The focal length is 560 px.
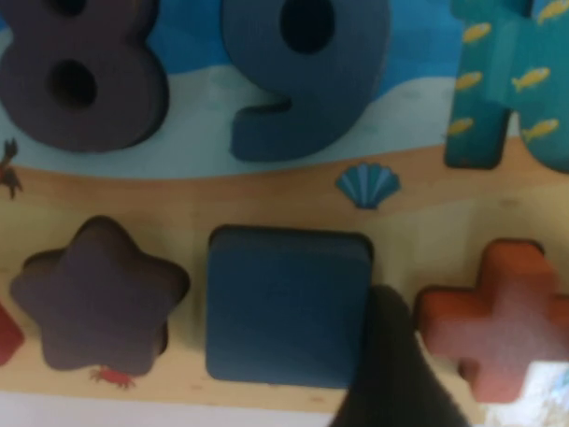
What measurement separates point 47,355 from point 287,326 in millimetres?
54

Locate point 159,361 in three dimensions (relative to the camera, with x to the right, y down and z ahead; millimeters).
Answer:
(-29, 35, 132)

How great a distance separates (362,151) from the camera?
11.0 centimetres

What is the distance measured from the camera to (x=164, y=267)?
4.71 inches

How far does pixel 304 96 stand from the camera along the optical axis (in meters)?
0.101

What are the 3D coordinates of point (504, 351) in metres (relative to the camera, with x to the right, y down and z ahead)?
(0.045, 0.029, 0.117)

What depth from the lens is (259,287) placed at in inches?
4.49

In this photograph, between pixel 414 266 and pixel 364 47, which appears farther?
pixel 414 266

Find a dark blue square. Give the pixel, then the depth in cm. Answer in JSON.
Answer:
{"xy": [285, 304], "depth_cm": 11.5}

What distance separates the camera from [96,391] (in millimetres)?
137

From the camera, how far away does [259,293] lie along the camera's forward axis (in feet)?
0.376

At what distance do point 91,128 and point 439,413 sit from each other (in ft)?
0.254

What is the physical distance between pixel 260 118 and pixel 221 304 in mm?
39

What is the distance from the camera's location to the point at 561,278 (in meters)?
0.118

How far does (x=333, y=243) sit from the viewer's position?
0.371ft

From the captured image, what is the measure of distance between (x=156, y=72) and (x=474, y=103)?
59 mm
